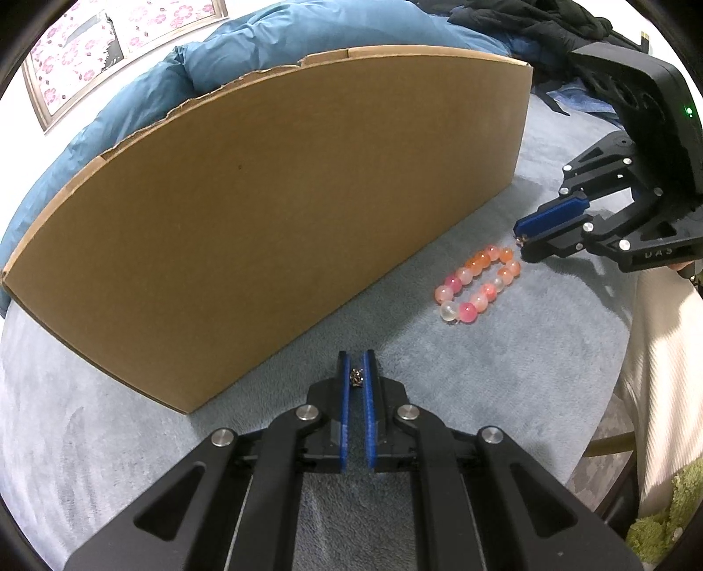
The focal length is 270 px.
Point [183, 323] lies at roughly 7.9 centimetres from the camera.
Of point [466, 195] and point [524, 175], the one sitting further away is point [524, 175].
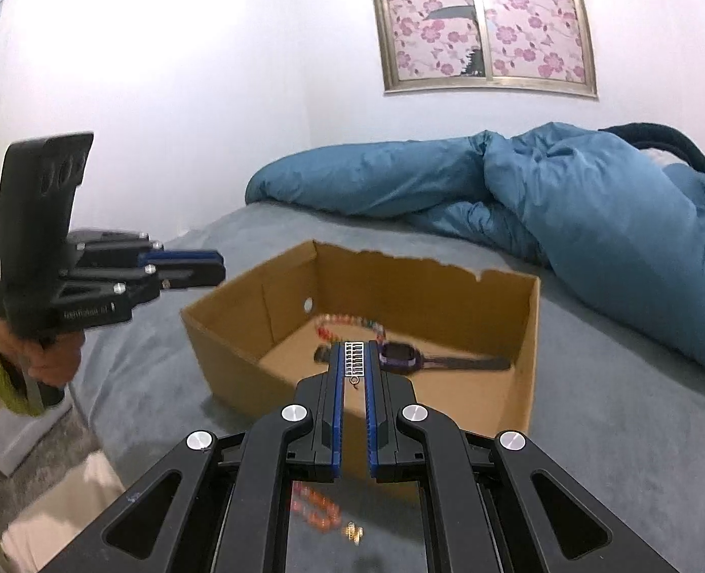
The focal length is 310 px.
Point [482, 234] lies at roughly 57.3 centimetres from the camera.
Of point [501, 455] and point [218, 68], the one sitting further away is point [218, 68].
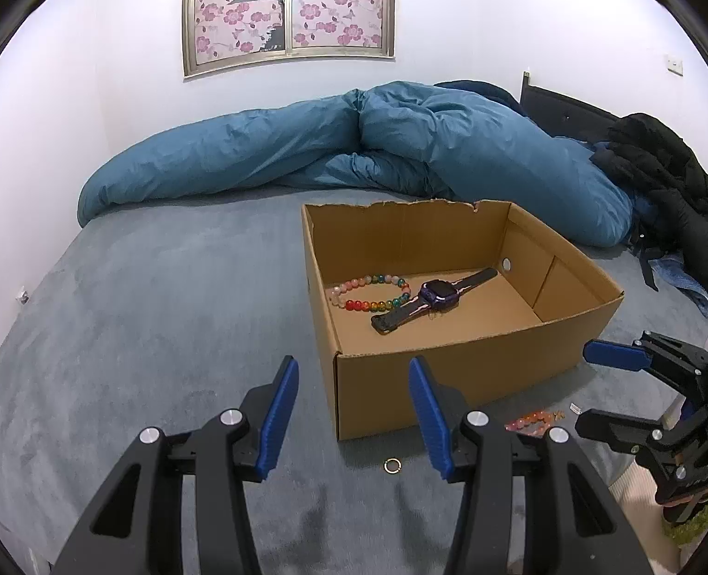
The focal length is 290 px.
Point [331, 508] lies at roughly 15.9 centimetres from the camera.
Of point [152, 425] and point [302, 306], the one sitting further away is point [302, 306].
